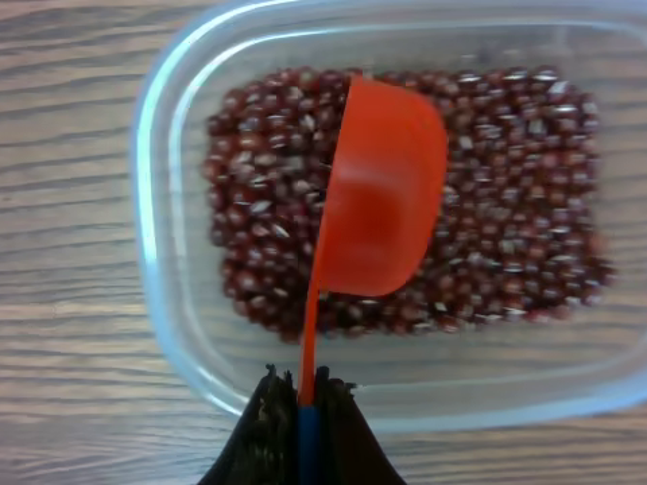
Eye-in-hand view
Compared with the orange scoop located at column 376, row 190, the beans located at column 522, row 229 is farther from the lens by 5.7 centimeters.
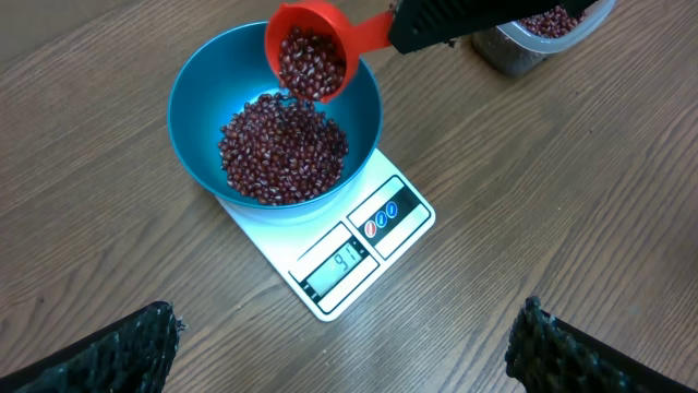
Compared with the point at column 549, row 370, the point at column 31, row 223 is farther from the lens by 25.0 centimeters.
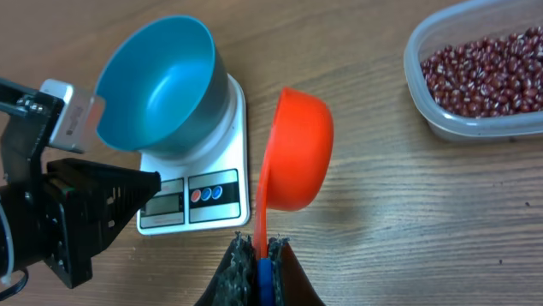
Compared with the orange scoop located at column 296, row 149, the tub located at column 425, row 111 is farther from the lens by 10.5 centimeters.
